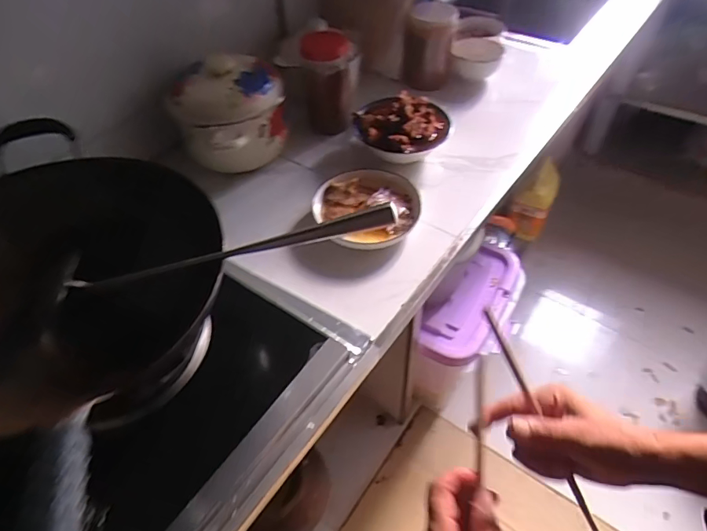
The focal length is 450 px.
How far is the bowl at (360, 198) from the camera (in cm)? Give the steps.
Edges: (311, 209), (421, 209)
Real size ≈ 18.2 cm
Size in the image = 421 − 311 = 110 px
Depth = focal length × real size ÷ size in the image = 450 × 18.2 ÷ 110 = 74.5 cm
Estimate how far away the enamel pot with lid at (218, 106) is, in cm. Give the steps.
Edges: (165, 101), (284, 101)
Real size ≈ 20.9 cm
Size in the image = 284 − 165 = 119 px
Depth = focal length × real size ÷ size in the image = 450 × 20.9 ÷ 119 = 79.0 cm
